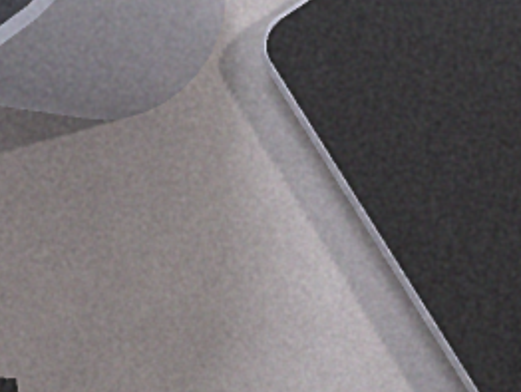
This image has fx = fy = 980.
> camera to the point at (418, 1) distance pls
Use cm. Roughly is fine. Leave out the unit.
23
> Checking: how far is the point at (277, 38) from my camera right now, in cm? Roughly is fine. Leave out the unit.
24
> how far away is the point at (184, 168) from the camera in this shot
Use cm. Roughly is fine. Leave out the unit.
25
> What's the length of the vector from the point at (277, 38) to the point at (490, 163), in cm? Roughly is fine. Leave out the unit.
6
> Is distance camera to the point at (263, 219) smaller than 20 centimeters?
No.
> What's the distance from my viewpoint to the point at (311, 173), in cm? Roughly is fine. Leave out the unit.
24
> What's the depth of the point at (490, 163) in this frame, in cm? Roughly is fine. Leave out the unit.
22
